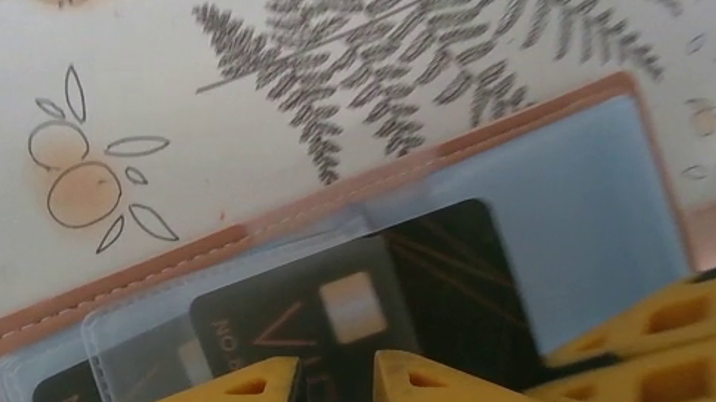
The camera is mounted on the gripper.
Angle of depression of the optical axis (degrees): 68
